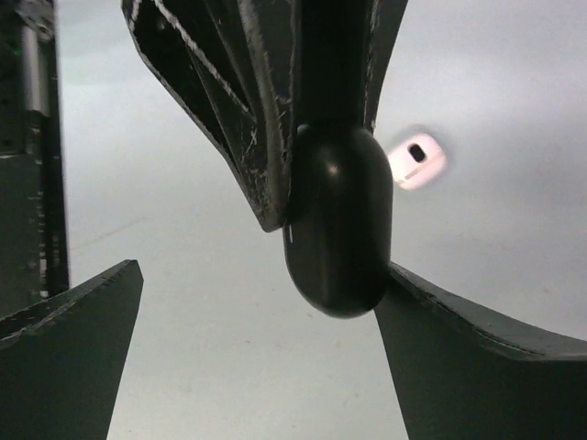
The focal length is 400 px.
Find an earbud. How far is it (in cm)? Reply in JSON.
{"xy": [337, 228], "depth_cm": 11.4}
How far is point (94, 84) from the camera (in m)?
0.39
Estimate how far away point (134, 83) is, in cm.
38.6
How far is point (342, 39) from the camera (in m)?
0.12
